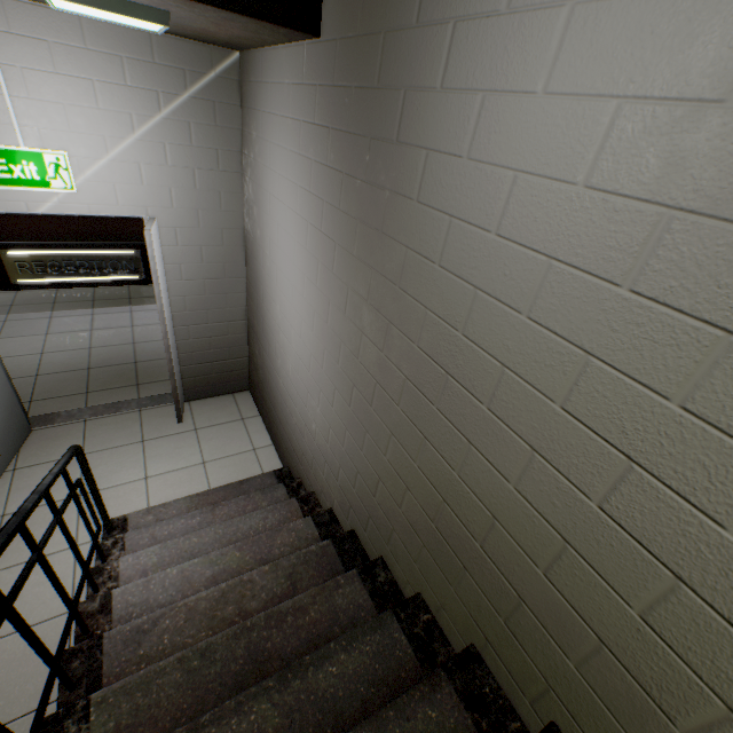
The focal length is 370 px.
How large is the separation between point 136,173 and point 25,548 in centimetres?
303

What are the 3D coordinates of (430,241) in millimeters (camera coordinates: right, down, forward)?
(228, -450, 1315)

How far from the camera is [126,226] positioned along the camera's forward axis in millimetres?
6043

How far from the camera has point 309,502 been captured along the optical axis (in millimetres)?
2885

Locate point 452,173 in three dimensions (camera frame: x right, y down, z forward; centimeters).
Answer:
(28, -62, 117)

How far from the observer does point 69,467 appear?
3.40 meters

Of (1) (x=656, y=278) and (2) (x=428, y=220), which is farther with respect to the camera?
(2) (x=428, y=220)

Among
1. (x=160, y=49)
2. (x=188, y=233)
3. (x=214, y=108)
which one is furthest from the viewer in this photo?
(x=188, y=233)

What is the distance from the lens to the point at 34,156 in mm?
2609

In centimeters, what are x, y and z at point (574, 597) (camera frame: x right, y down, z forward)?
(59, 65, 103)

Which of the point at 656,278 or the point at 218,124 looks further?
the point at 218,124

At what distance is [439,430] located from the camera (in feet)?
4.74

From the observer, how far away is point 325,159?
74.9 inches

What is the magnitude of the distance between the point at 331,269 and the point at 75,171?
2337 millimetres

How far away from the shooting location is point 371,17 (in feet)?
4.59

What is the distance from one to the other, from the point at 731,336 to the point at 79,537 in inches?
156

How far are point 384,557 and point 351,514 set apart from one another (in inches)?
15.6

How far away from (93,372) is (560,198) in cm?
530

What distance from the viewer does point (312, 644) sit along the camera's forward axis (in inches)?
66.1

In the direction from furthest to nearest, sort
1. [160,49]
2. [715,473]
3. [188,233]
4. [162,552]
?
[188,233] > [160,49] > [162,552] > [715,473]

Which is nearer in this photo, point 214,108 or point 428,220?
point 428,220

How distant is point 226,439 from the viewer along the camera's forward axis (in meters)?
3.97

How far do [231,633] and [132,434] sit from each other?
9.44ft
